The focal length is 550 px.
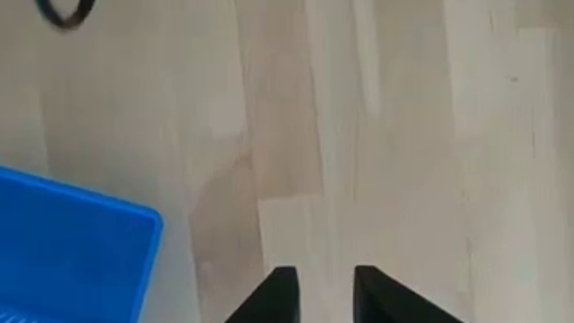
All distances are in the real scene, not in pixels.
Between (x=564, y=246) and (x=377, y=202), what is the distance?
12.9cm

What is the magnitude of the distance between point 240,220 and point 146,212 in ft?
0.238

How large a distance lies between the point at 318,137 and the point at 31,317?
229 mm

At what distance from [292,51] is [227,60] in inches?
1.74

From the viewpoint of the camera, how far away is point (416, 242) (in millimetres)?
367

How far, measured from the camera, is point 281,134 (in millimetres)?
369

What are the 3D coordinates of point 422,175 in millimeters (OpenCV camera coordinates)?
(90, 10, 369)

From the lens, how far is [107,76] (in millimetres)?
369

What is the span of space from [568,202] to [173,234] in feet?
0.869

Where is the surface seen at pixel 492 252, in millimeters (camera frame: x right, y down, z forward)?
(137, 61, 368)

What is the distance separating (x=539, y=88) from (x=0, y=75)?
1.183ft

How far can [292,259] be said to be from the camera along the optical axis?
0.365m

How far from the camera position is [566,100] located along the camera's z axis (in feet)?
1.223

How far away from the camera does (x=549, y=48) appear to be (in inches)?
14.75

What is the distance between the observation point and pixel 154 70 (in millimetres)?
370

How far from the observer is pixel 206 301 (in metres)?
0.362

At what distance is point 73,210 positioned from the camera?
363 millimetres

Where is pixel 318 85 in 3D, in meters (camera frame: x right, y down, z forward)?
(0.020, -0.050, 0.372)
